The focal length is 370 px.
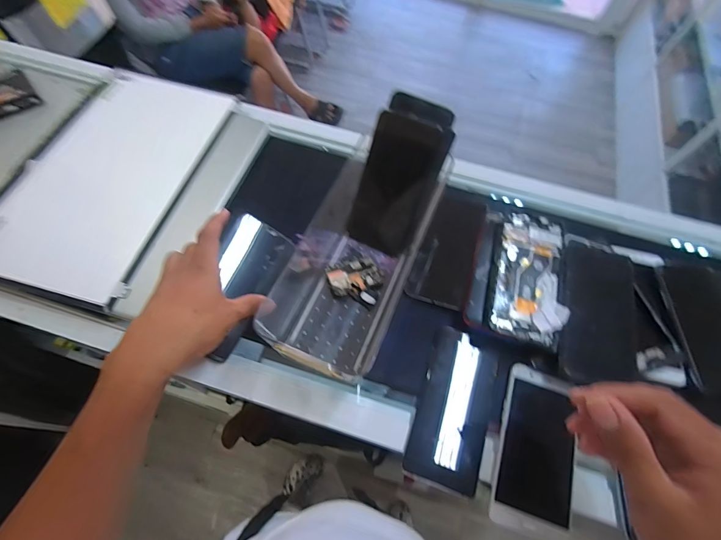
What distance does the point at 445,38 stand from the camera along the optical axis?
228.2 cm

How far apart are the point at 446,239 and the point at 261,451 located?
3.803 ft

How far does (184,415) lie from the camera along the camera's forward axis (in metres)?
1.242

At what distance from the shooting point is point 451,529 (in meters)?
1.156

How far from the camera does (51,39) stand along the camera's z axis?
2.909 ft

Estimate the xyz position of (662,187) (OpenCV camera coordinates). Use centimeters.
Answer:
(127.0, -34.9, 154.1)

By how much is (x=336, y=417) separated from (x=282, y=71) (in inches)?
57.38

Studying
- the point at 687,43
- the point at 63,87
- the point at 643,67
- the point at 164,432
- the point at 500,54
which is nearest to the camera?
the point at 63,87

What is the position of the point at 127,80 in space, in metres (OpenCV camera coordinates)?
(-0.347, -0.282, 0.545)

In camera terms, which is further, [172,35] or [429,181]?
[172,35]

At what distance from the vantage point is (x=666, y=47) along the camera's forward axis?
1715 mm

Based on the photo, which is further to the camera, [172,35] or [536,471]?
[172,35]

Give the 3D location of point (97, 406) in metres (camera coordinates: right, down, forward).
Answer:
(-0.203, 0.106, 0.283)

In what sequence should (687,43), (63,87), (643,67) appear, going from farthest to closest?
(643,67) → (687,43) → (63,87)

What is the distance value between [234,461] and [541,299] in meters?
1.223

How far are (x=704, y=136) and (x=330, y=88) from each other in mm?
1556

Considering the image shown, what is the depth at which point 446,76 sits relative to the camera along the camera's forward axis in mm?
2121

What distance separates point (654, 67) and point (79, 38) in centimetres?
232.1

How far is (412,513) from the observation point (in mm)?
1185

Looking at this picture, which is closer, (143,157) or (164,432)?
(143,157)

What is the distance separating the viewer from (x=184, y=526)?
1.148 metres

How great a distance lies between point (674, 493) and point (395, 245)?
324 millimetres

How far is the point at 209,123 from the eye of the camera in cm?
62.8
